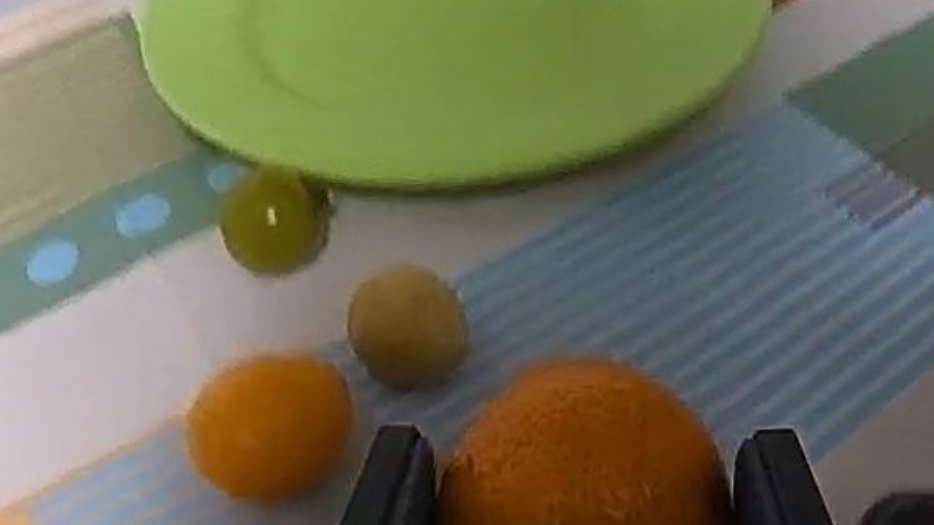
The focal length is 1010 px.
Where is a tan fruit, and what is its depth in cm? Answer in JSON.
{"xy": [408, 326], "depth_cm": 22.8}
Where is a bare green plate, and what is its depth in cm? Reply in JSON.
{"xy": [457, 17], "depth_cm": 35.1}
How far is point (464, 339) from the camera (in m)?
0.24
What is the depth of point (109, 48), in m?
0.34
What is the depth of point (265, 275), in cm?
26.5
